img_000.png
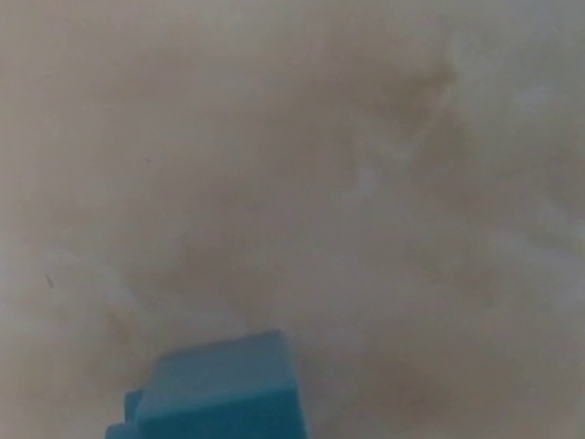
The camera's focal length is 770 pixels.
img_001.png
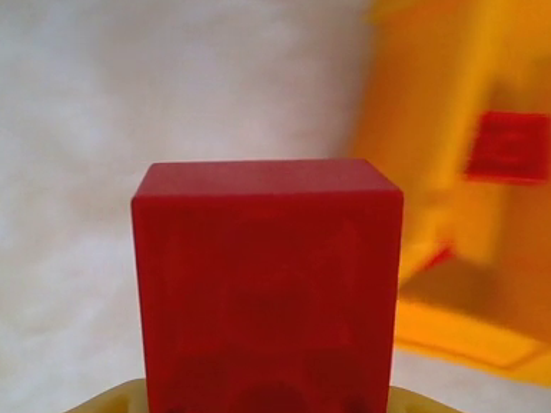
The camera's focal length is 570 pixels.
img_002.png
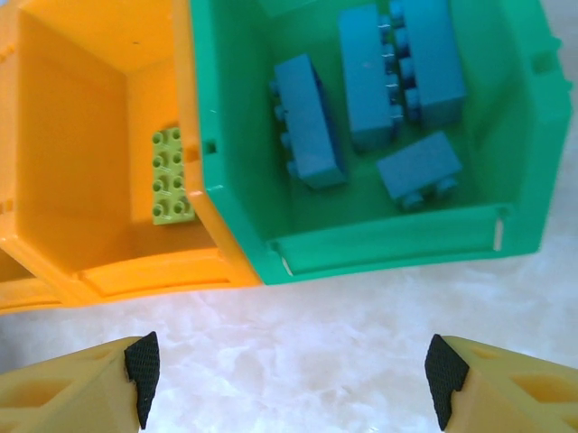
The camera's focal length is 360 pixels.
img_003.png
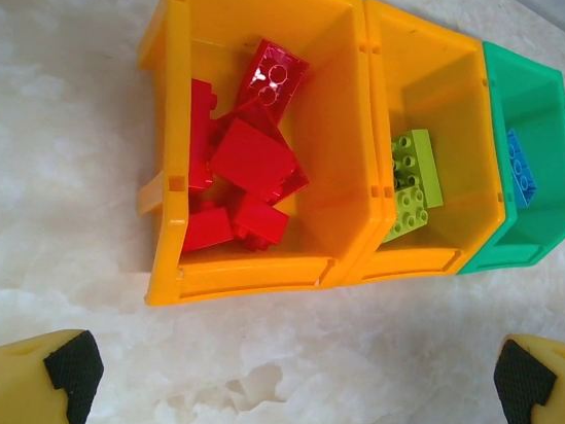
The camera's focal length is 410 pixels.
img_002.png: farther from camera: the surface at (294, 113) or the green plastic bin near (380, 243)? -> The surface at (294, 113).
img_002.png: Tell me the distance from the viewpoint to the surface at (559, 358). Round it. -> Approx. 16 cm.
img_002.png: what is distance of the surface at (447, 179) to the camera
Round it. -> Approx. 15 cm.
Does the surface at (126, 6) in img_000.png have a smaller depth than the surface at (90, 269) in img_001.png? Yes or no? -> Yes.
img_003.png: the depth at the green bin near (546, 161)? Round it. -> Approx. 37 cm.
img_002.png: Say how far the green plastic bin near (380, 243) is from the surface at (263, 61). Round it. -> Approx. 12 cm.
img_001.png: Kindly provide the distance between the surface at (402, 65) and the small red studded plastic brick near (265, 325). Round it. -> Approx. 19 cm.
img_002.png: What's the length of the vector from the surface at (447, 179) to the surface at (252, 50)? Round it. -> Approx. 12 cm.
